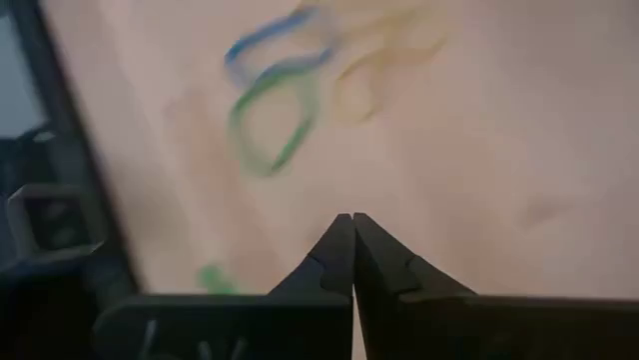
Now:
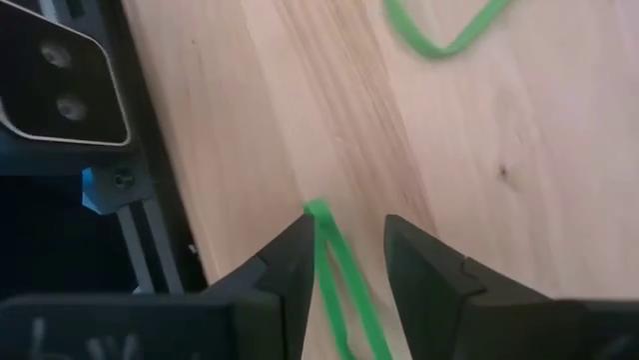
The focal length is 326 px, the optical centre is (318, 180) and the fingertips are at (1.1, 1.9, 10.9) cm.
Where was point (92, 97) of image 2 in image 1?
[76, 224]
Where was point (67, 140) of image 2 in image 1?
[69, 248]
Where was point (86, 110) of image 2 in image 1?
[75, 231]
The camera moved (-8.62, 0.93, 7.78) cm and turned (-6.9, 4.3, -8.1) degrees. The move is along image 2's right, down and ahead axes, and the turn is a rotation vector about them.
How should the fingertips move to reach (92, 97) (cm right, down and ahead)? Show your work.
Same point in image 1: (76, 224)
Lens distortion: small
With the camera's turn undone = (76, 224) rotated by (6.9, -4.3, 8.1) degrees = (35, 148)
Shift in x = 35 - 92 = -57 px
Pixels from centre = 35 - 318 = -283 px
Depth = (focal length * move right - pixels from centre * move ahead) / shift = (326 * (-8.62) - (-283) * 7.78) / (-57) = (-2810.12 - (-2201.74)) / (-57) = -608.38 / (-57) = 10.7 cm
Right of the camera = (x - centre x) * depth / focal length = (92 - 318) * 10.7 / 326 = -7.4 cm
Down from the camera = (y - centre y) * depth / focal length = (97 - 180) * 10.7 / 326 = -2.7 cm
Offset = (right, down, depth) - fingertips = (-7.4, -2.7, 10.7) - (1.1, 1.9, 10.9) = (-8.5, -4.6, -0.2) cm
Between the fingers? no
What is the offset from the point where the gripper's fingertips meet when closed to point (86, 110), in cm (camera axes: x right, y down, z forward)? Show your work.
Same point in image 1: (75, 231)
Lens distortion: small
With the camera's turn undone = (75, 231) rotated by (6.9, -4.3, 8.1) degrees = (34, 155)
Shift in x = 34 - 86 = -52 px
Pixels from centre = 34 - 318 = -284 px
Depth = (focal length * move right - pixels from centre * move ahead) / shift = (326 * (-8.62) - (-284) * 7.78) / (-52) = (-2810.12 - (-2209.52)) / (-52) = -600.6 / (-52) = 11.6 cm
Right of the camera = (x - centre x) * depth / focal length = (86 - 318) * 11.6 / 326 = -8.3 cm
Down from the camera = (y - centre y) * depth / focal length = (110 - 180) * 11.6 / 326 = -2.5 cm
Offset = (right, down, depth) - fingertips = (-8.3, -2.5, 11.6) - (1.1, 1.9, 10.9) = (-9.4, -4.4, 0.7) cm
Between the fingers? no
